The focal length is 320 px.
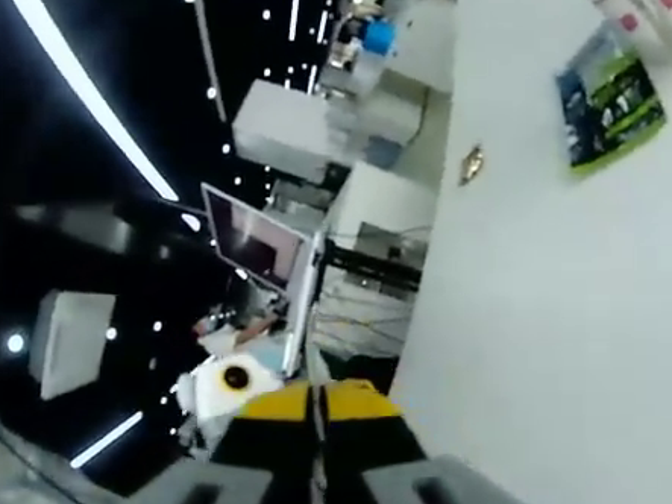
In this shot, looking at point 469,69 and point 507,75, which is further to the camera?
point 469,69

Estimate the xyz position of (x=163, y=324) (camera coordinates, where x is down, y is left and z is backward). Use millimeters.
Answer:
(1134, 2648, -4296)

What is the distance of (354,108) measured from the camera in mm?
3626

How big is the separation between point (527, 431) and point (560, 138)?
0.276 metres

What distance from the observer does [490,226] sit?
359 millimetres

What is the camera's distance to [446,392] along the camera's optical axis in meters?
0.330

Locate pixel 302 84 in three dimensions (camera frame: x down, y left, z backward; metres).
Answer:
(-3.066, 0.581, -5.220)

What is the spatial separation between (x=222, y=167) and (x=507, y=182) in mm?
5282

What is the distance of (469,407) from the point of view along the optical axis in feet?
0.912

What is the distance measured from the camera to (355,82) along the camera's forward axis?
3088mm

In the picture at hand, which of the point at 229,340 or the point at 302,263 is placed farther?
the point at 229,340

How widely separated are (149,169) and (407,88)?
118.43 inches

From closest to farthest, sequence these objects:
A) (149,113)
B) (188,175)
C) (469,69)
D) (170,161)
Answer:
(469,69)
(149,113)
(170,161)
(188,175)

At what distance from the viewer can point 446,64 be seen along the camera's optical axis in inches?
90.24

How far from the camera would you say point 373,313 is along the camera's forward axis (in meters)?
1.850

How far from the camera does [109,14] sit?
1440 millimetres

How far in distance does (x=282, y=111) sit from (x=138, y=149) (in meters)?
2.585
